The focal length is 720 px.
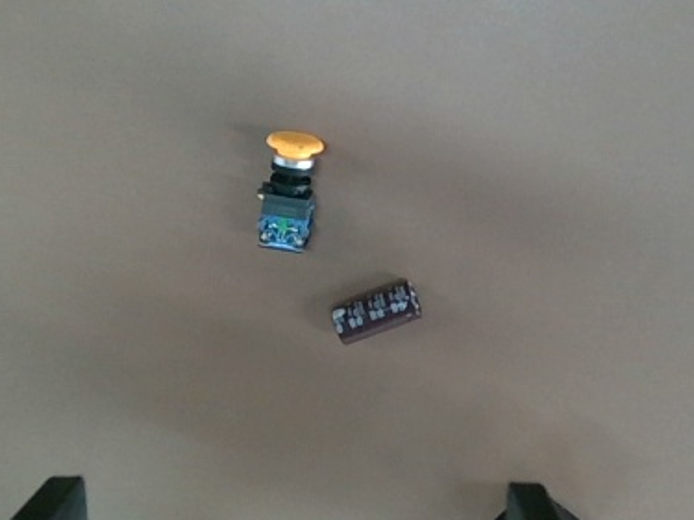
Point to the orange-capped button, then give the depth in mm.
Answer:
(291,187), 493 mm

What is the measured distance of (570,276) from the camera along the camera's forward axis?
0.529 metres

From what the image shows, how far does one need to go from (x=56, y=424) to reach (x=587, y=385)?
433 millimetres

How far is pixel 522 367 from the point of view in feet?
1.823

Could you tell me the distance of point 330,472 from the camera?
59.8 cm

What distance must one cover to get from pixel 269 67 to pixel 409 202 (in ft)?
0.452

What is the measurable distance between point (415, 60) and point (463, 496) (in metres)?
0.354

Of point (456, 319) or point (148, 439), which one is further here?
point (148, 439)

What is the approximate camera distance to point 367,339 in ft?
1.827

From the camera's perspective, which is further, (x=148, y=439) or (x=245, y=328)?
(x=148, y=439)

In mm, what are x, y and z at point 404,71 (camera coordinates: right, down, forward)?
(39, -130, 489)

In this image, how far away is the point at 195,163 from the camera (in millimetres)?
520

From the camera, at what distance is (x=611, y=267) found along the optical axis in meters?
0.525

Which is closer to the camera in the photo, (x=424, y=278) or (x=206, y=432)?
(x=424, y=278)

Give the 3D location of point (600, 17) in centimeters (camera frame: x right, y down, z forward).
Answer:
(16.9, -16.1, 46.9)

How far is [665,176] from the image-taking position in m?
0.501

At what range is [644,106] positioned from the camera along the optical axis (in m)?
0.486

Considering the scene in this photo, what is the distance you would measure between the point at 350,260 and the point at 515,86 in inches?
6.74
